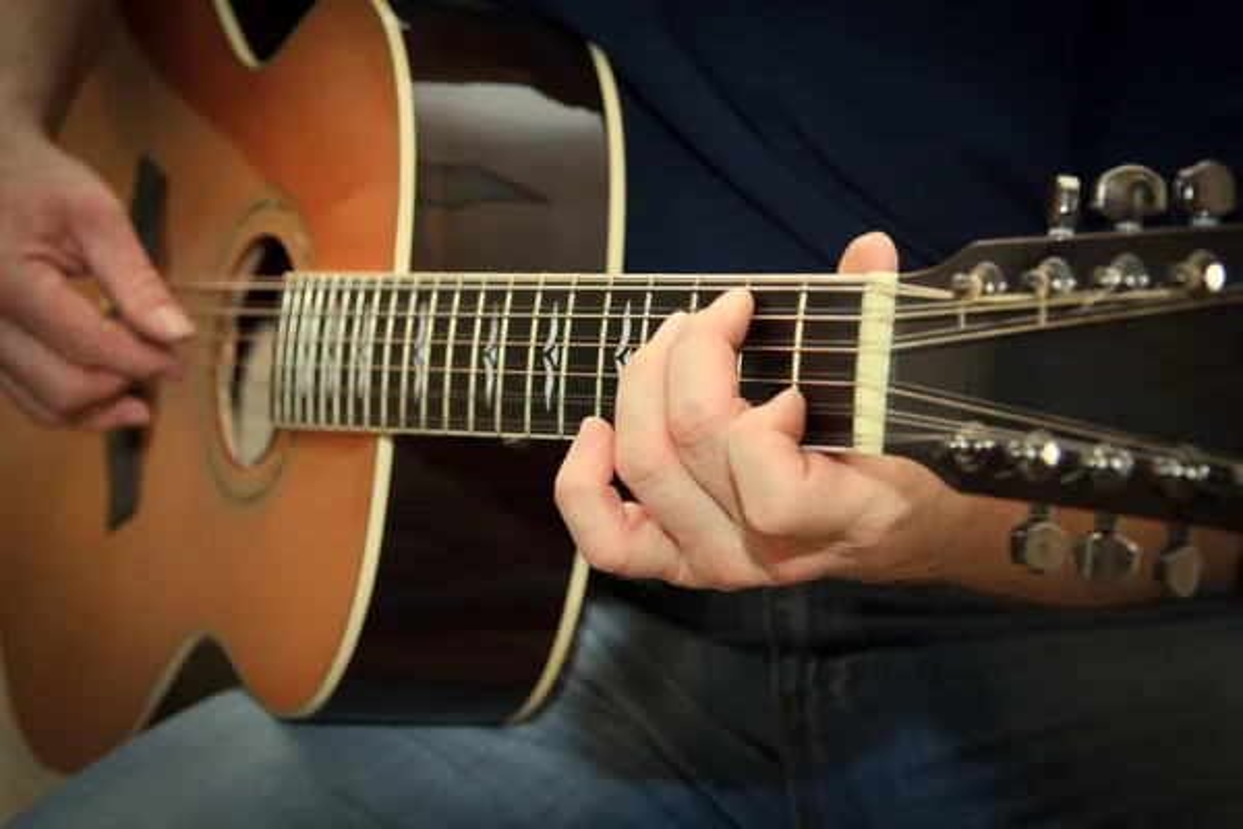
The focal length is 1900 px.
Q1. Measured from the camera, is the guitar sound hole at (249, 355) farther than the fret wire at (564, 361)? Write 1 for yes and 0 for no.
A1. 1

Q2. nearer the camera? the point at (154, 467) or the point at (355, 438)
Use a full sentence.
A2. Of the point at (154, 467) and the point at (355, 438), the shallower in depth is the point at (355, 438).

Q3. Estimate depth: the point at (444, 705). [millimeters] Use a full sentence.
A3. The point at (444, 705) appears at a camera distance of 854 mm.

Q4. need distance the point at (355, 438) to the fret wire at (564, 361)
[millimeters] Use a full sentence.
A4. Measured in 3D, the distance from the point at (355, 438) to the fret wire at (564, 361) is 142 mm.

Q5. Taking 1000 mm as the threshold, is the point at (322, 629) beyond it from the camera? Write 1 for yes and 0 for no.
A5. 0

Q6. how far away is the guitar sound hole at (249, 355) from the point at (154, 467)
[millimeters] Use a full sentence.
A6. The actual distance between the point at (154, 467) and the guitar sound hole at (249, 355) is close to 95 mm.

